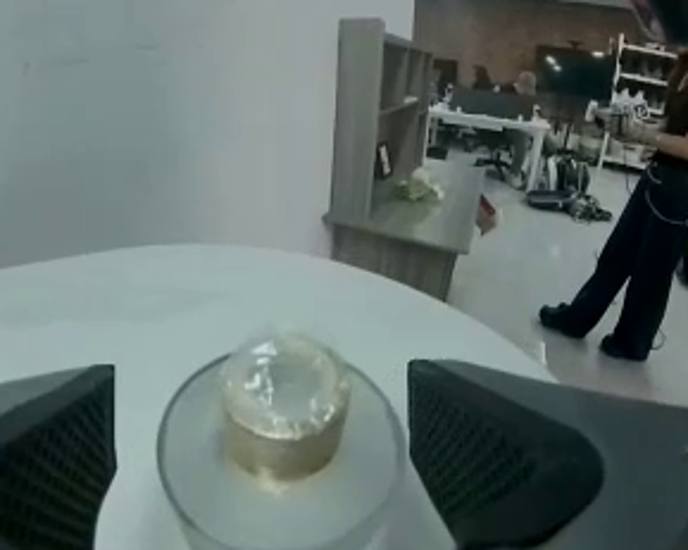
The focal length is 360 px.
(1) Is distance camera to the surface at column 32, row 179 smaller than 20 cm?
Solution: No.
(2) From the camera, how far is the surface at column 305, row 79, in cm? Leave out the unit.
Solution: 81.5
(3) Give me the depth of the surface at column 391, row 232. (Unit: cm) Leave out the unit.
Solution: 111.2
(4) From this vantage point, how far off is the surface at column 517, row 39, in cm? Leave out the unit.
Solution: 469.1
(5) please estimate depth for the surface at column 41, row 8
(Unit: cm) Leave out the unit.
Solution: 23.8
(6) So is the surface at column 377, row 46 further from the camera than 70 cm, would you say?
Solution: Yes.
